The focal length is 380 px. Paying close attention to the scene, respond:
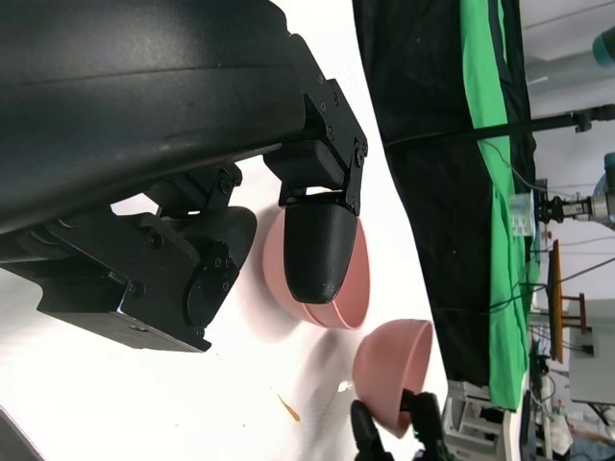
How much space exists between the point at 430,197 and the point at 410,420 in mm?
646

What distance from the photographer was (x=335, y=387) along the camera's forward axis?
1.390ft

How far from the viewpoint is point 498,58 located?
2.810 feet

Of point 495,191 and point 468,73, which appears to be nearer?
point 468,73

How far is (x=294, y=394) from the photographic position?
0.360m

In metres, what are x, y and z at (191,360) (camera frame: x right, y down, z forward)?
(-0.084, 0.091, 0.265)

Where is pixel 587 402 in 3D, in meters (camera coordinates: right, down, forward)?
(0.921, 0.579, 1.264)

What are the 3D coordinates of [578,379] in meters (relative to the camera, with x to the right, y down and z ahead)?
(0.940, 0.528, 1.331)

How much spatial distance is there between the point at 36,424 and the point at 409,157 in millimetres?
839

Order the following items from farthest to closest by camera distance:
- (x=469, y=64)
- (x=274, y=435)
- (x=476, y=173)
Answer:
(x=476, y=173)
(x=469, y=64)
(x=274, y=435)

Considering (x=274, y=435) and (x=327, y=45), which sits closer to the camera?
(x=274, y=435)

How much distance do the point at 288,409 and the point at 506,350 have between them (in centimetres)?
84.8

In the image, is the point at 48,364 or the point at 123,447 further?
the point at 123,447

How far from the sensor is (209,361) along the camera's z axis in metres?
0.278

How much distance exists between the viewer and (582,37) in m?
1.506

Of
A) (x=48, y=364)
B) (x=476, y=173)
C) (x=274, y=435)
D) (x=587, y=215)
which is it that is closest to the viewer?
(x=48, y=364)

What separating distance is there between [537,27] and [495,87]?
3.585 feet

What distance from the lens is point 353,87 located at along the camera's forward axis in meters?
0.511

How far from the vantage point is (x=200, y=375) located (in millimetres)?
271

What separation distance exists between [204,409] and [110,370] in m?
0.082

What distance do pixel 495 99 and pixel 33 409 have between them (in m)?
0.875

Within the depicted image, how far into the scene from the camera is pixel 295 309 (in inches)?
11.74

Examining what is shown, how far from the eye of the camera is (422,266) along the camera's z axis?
3.287 ft
